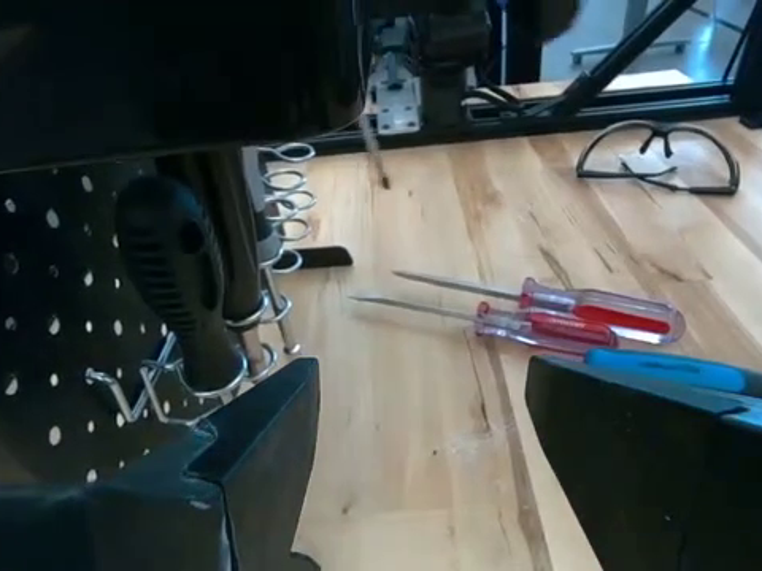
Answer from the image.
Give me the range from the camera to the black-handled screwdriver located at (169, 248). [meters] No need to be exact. 0.15
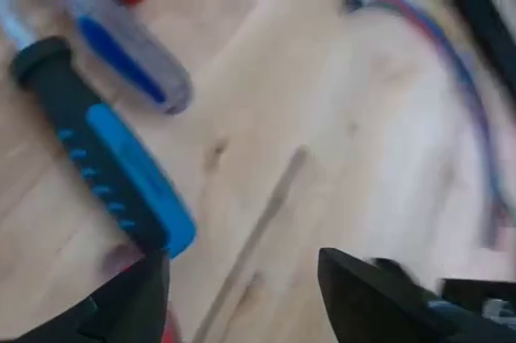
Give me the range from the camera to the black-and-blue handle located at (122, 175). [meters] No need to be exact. 0.17
